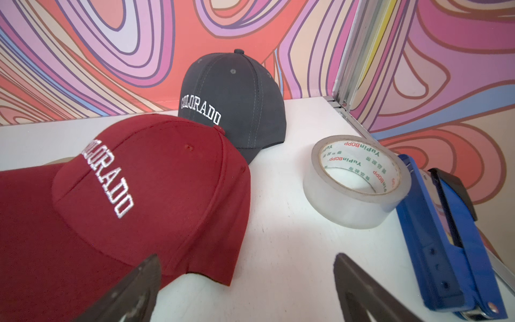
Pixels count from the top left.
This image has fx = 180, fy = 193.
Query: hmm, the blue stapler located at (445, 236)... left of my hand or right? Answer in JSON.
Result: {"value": "right"}
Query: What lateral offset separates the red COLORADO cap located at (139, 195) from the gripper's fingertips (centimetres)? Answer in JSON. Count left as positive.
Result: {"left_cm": 8.7}
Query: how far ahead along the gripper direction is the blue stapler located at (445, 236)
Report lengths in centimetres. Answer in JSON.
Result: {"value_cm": 5.3}
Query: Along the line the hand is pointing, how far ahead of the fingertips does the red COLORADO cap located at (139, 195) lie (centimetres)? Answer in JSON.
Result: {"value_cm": 5.2}
